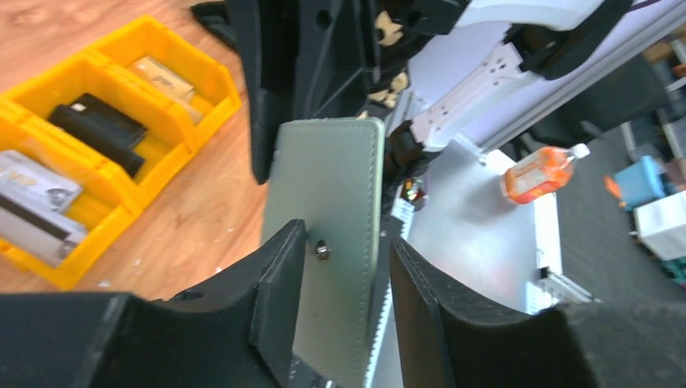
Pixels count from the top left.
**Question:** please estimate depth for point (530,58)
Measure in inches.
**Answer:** 17 inches.

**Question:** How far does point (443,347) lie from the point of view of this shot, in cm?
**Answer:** 6 centimetres.

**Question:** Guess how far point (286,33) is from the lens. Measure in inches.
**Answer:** 7 inches.

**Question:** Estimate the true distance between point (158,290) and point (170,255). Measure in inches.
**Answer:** 2 inches.

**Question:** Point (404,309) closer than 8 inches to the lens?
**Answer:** Yes.

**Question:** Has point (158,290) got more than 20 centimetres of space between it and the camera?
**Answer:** Yes.

